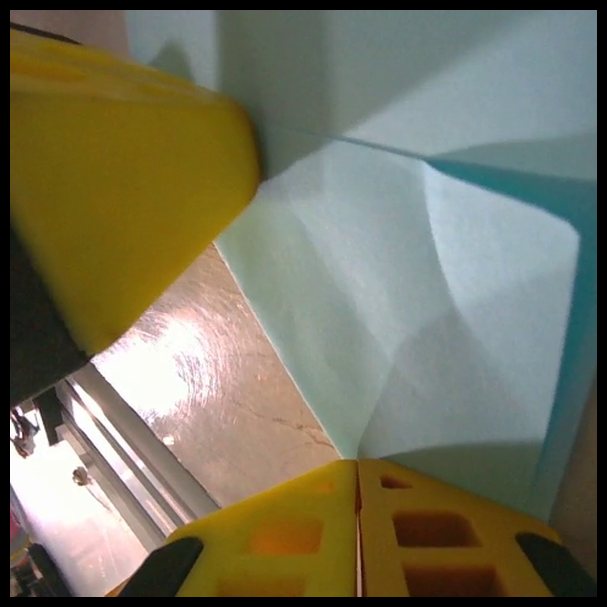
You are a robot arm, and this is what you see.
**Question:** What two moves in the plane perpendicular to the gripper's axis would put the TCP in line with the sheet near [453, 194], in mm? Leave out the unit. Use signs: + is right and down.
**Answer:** [12, -58]

